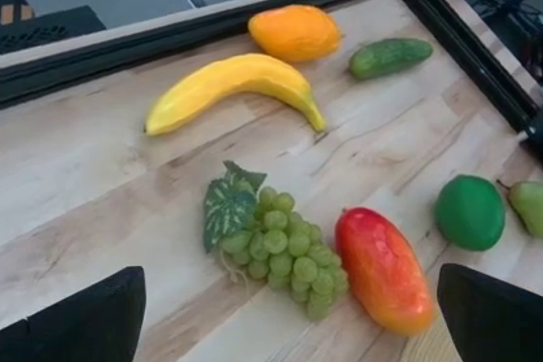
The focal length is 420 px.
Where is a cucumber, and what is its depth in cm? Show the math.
Position in the image: (389, 56)
Endpoints: (385, 39), (394, 72)
Size in pixels = √((394 − 385)² + (72 − 39)²) = 34 px
Real size ≈ 4.2 cm
Distance = focal length × real size ÷ size in pixels = 420 × 4.2 ÷ 34 = 51.9 cm
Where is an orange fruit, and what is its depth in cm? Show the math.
Position in the image: (294, 31)
Endpoints: (289, 7), (301, 60)
Size in pixels = √((301 − 289)² + (60 − 7)²) = 54 px
Real size ≈ 5.6 cm
Distance = focal length × real size ÷ size in pixels = 420 × 5.6 ÷ 54 = 43.6 cm
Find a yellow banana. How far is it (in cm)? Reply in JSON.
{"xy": [252, 72], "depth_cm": 40.2}
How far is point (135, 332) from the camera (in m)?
0.100
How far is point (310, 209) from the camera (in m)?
0.403
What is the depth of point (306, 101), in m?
0.437
